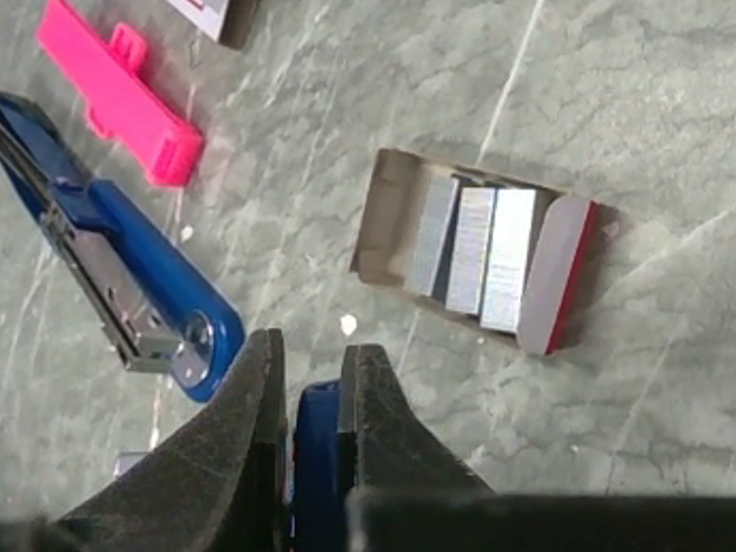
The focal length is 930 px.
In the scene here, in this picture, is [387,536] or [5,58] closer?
[387,536]

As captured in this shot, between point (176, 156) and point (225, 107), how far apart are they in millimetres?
28

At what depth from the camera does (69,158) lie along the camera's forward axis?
452mm

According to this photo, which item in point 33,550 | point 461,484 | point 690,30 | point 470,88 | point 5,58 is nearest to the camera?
point 33,550

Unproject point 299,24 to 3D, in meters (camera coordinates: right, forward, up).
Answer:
(-0.025, 0.329, 0.090)

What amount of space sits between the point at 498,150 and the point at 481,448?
0.079 metres

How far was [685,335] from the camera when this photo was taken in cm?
20.1

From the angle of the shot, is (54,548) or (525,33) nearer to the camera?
(54,548)

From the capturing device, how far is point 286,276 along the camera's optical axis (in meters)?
0.316

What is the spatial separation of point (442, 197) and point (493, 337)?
41 millimetres

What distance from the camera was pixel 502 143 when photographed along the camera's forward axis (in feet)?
0.815

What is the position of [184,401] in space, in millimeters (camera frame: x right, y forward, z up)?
(-71, 359, -48)

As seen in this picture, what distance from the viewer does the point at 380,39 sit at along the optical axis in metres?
0.292

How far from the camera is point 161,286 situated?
0.365 meters

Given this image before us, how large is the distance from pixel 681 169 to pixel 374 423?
0.129m

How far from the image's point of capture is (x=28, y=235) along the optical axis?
0.507 m

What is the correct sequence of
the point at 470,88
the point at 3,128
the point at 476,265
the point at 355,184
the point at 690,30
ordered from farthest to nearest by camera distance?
1. the point at 3,128
2. the point at 355,184
3. the point at 470,88
4. the point at 476,265
5. the point at 690,30

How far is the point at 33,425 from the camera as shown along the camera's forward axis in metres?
0.472

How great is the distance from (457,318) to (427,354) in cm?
1.5

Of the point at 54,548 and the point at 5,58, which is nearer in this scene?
the point at 54,548

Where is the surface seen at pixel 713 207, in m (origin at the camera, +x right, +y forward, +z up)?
(0.074, 0.199, 0.015)

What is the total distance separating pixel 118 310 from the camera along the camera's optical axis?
35.1 centimetres

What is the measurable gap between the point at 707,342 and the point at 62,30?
357mm
